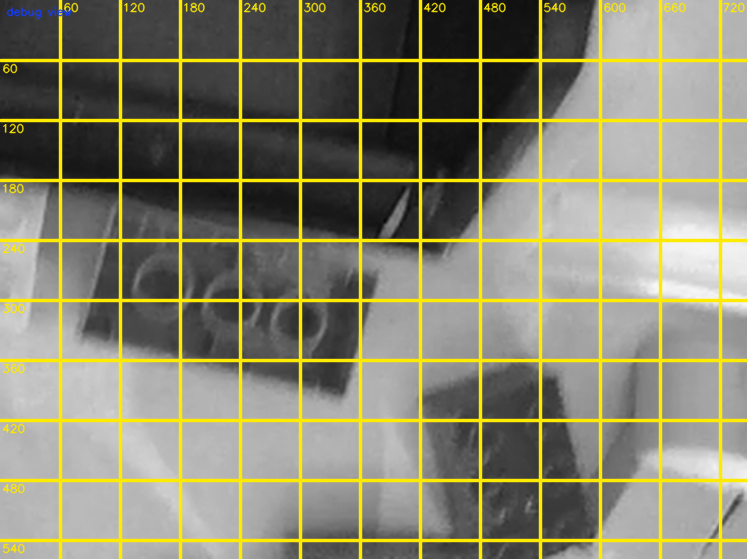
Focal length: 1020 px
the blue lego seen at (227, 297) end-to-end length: 6.3 centimetres
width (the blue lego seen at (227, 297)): 3.2 centimetres
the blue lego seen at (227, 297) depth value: 23.1 centimetres
